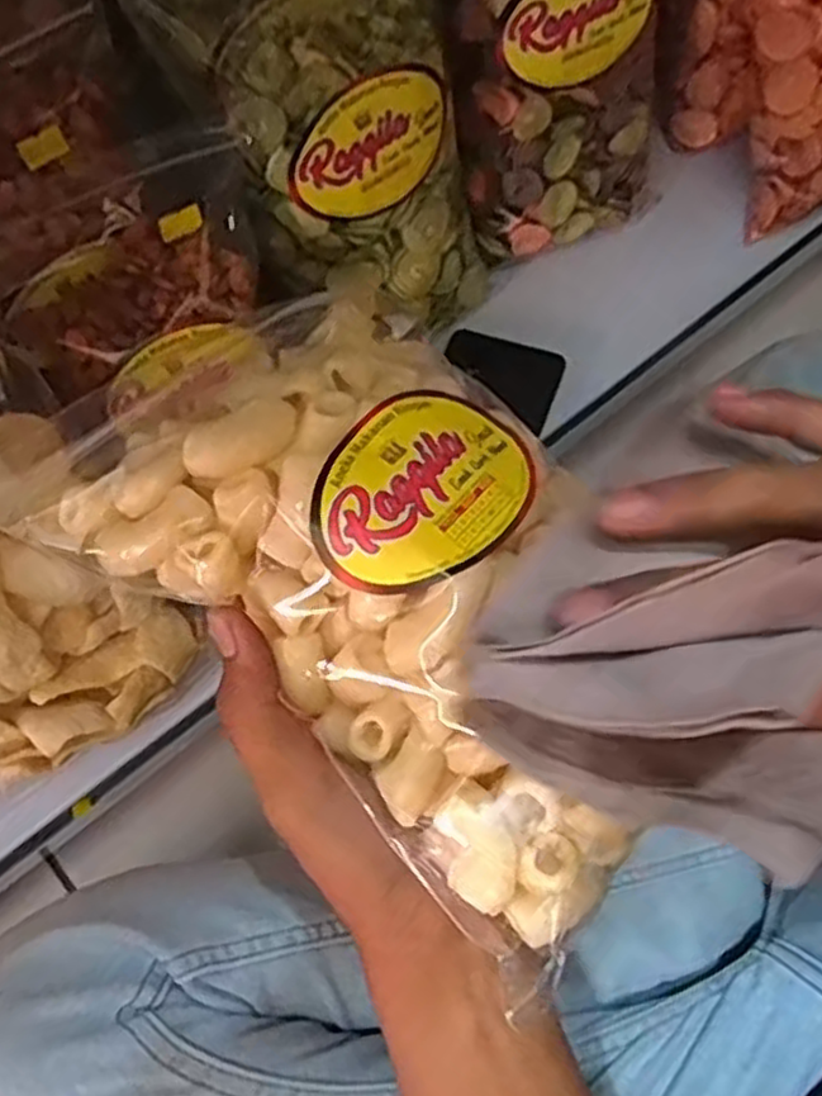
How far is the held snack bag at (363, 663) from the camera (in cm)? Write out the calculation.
Opposite edges: (72, 445), (590, 913)
Real span ≈ 24.2 cm
Span in pixels = √((590 - 72)² + (913 - 445)²) = 698 px
Focal length ≈ 870 px
Depth = focal length · real span / span in pixels = 870 · 24.2 / 698 = 30.2 cm
